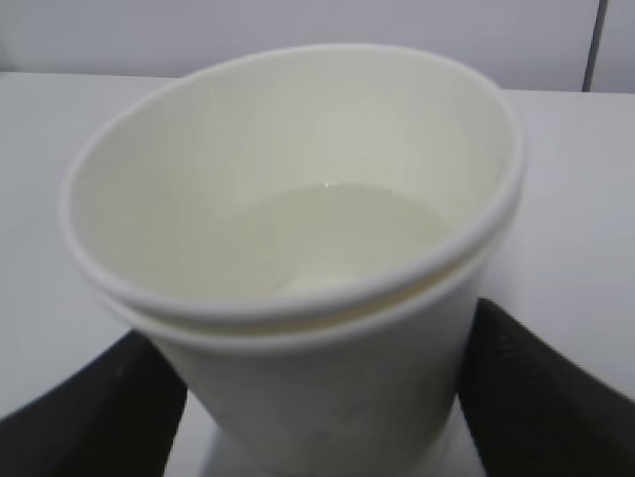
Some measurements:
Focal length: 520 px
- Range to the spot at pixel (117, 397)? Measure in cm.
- 8.3 centimetres
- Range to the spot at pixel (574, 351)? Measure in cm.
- 14.7 centimetres
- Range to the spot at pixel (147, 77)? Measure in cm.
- 34.5 centimetres
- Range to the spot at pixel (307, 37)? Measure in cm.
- 29.5 centimetres
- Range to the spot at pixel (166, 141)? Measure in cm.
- 10.5 centimetres
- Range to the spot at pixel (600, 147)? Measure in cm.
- 21.7 centimetres
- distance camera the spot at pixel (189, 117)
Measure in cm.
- 10.8 centimetres
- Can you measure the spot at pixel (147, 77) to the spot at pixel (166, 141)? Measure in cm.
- 26.8 centimetres
